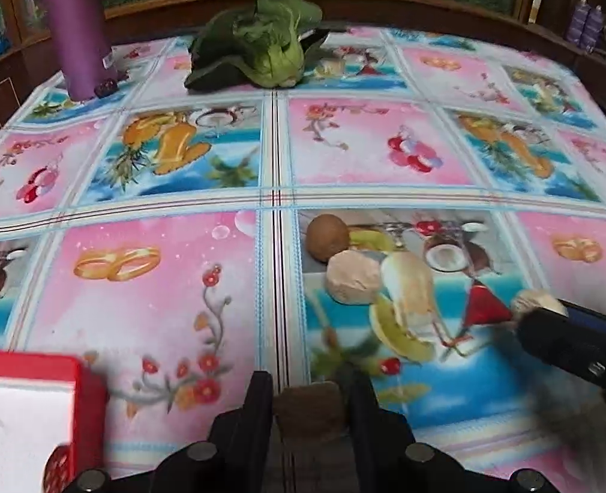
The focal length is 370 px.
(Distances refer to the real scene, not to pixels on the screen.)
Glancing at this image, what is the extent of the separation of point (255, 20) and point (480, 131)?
0.21m

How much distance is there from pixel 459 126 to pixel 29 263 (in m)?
0.34

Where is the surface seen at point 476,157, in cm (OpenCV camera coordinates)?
(13.3, -7.2, 26.0)

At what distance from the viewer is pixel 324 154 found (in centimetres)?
24.8

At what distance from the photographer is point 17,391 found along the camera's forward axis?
0.400 ft

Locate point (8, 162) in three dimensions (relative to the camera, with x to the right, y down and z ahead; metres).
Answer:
(-0.269, -0.087, 0.254)

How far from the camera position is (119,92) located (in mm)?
338

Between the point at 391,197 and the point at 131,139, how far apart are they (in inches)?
8.01

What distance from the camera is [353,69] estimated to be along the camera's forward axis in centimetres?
36.6

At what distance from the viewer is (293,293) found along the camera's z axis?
0.562 ft

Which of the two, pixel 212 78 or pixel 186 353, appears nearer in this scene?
pixel 186 353

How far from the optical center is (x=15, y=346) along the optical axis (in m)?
0.14

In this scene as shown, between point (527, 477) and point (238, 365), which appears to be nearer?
point (527, 477)

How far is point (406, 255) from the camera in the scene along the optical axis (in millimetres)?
189

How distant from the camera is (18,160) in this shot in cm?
25.8

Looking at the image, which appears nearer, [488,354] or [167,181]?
[488,354]

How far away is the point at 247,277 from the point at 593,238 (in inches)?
9.56

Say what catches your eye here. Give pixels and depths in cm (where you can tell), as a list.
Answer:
- bench (167, 280): 17.5 cm
- tan peeled fruit (351, 277): 16.2 cm
- red tray (84, 411): 10.7 cm
- purple flask (72, 9)
- round brown fruit (327, 235): 17.2 cm
- leafy greens (260, 53): 28.9 cm
